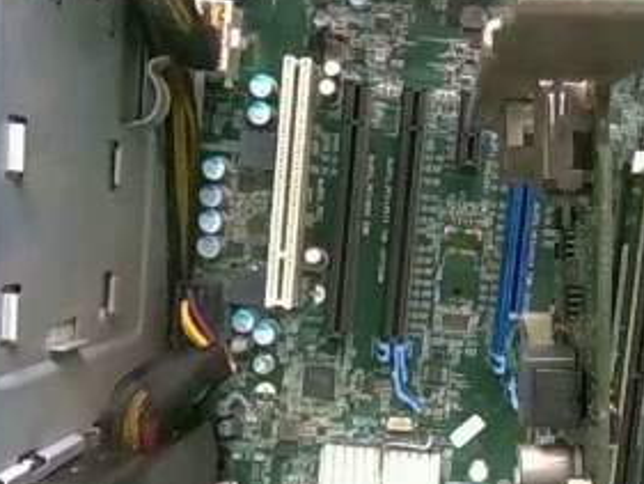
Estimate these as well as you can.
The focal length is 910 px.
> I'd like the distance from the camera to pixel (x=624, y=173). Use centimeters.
About 31.3cm.
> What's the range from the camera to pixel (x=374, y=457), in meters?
It's about 0.324m away.
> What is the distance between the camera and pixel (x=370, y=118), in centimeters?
32.9cm or so.
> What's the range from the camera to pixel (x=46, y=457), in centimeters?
Roughly 23.9cm.
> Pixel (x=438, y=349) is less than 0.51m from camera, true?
yep
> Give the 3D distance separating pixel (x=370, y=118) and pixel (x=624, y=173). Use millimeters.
It's about 92mm.
